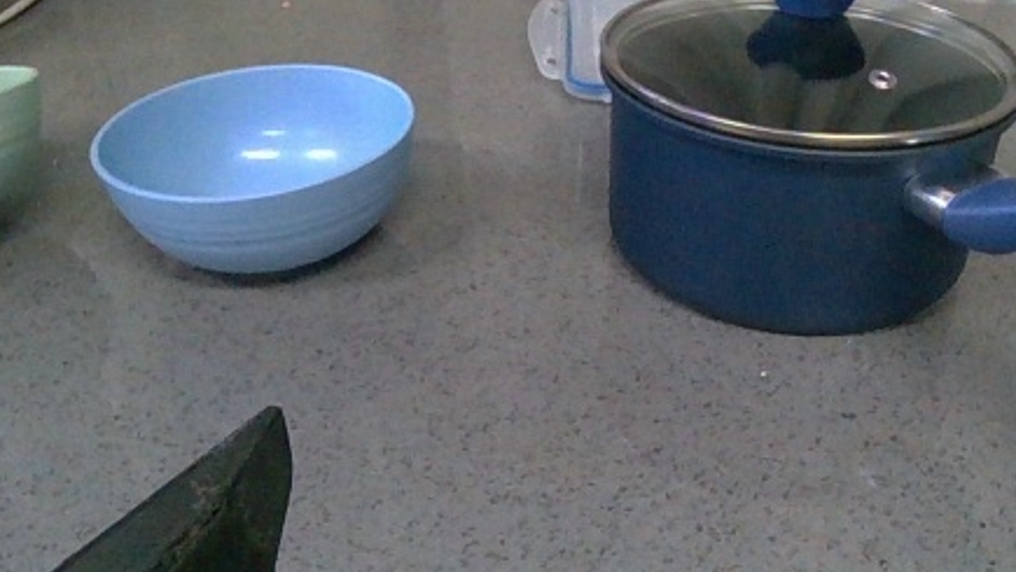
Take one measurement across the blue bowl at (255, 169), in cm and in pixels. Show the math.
True span: about 12.3 cm
Opposite edges: (94, 169), (405, 169)
Span in the image = 405 - 94 = 311 px
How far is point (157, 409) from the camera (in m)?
0.330
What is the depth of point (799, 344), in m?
0.361
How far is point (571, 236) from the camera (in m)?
0.429
